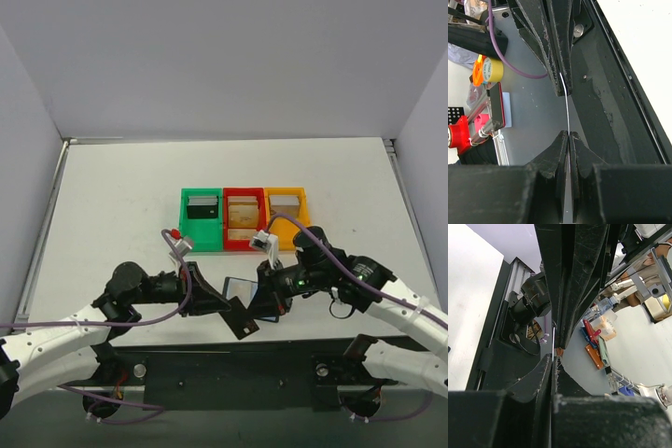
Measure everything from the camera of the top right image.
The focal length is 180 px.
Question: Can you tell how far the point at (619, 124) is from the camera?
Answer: 344 mm

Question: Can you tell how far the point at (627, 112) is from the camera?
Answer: 332 mm

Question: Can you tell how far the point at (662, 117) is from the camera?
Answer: 288 mm

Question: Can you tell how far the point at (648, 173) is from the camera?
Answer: 32 mm

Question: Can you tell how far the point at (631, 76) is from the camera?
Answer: 328 mm

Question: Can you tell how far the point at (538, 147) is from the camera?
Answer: 534 mm

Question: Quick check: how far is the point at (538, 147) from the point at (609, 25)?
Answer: 363 mm

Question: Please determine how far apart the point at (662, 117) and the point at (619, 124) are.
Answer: 79 mm

